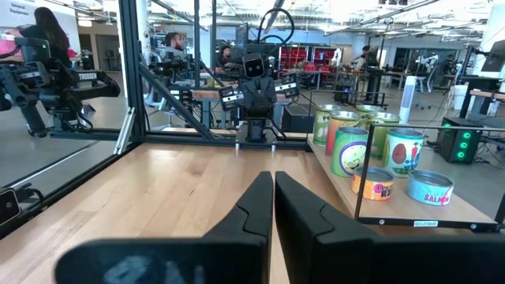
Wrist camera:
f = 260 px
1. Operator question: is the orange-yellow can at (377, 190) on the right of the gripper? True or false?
true
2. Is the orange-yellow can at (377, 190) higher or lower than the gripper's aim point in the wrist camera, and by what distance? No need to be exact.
down: 16 cm
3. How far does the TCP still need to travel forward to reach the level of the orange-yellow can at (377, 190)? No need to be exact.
25 cm
